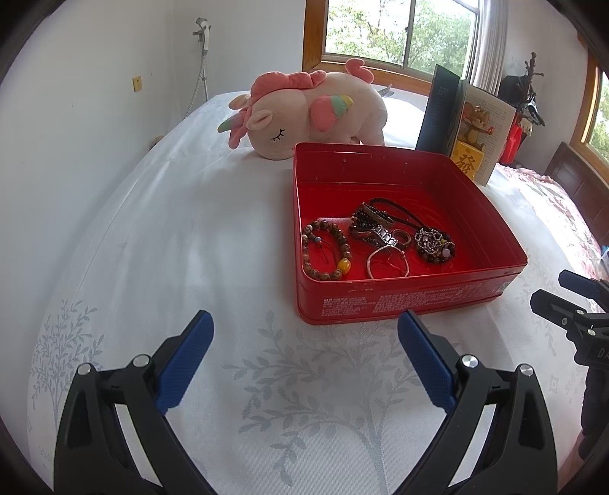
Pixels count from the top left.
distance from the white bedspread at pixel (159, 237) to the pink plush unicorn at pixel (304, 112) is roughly 11.1 inches
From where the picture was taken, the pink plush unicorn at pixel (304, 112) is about 12.7 inches away.
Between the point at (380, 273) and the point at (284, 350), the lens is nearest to the point at (284, 350).
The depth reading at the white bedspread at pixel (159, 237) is 10.4 inches.
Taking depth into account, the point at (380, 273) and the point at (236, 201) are 8.3 inches apart.
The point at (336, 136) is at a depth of 15.3 inches.
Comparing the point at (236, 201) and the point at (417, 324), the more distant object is the point at (236, 201).
